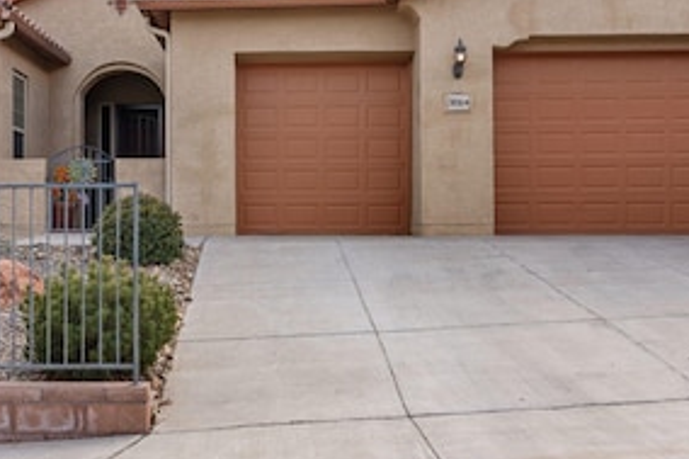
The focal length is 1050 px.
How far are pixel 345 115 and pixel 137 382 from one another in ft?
29.1

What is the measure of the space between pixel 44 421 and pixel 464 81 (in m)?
8.83

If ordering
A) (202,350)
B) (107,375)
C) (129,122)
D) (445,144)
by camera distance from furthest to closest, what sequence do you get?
(129,122) → (445,144) → (202,350) → (107,375)

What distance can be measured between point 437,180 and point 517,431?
26.7 ft

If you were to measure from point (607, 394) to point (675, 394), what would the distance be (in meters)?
0.41

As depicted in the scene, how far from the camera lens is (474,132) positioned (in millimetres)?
14061

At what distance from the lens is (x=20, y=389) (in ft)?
21.4

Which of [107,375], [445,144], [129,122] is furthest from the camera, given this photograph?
[129,122]

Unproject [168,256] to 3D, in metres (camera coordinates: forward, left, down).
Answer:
(11.31, 1.91, 0.29)

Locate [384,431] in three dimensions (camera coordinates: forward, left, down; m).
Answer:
(6.20, -0.22, 1.17)

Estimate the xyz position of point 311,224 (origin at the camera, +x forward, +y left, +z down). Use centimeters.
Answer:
(1495, 48, -7)

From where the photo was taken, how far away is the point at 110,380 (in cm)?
682

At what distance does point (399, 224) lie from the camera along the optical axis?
49.4 ft

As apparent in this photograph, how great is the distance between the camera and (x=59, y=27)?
21.1 meters

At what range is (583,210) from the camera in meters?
14.6

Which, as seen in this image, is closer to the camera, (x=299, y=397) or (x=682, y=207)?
(x=299, y=397)

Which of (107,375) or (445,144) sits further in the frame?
(445,144)

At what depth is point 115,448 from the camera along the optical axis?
6.20 metres

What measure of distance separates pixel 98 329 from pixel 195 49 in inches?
327

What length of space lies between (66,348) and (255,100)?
854cm

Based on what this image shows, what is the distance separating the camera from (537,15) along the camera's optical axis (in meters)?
14.1

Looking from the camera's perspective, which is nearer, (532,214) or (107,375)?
(107,375)

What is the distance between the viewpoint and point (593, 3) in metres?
14.1
